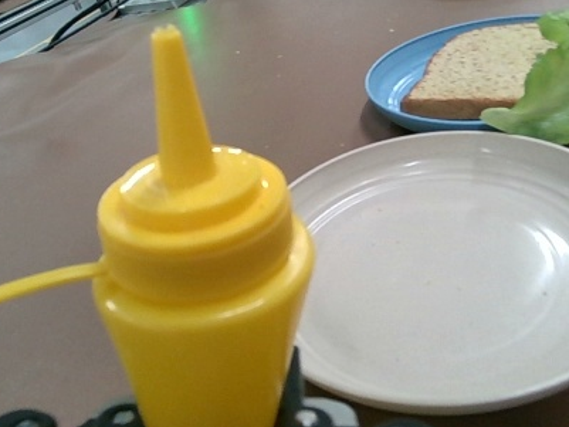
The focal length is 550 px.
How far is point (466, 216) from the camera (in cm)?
31.0
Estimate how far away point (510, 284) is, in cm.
26.2
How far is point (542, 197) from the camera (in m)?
0.30
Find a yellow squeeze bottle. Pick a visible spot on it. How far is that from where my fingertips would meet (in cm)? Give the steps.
Where the fingertips would meet: pixel (241, 378), depth ≈ 16.4 cm
Yellow squeeze bottle: pixel (209, 254), depth ≈ 8.9 cm
Ahead = object depth − fingertip depth = 8.9 − 16.4 = -7.5 cm
Right of the fingertips ≈ 0.0 cm
Down from the fingertips ≈ -4.7 cm
Straight-line distance = √(ahead² + right² + down²) = √((-7.5)² + 0.0² + (-4.7)²) = 8.9 cm
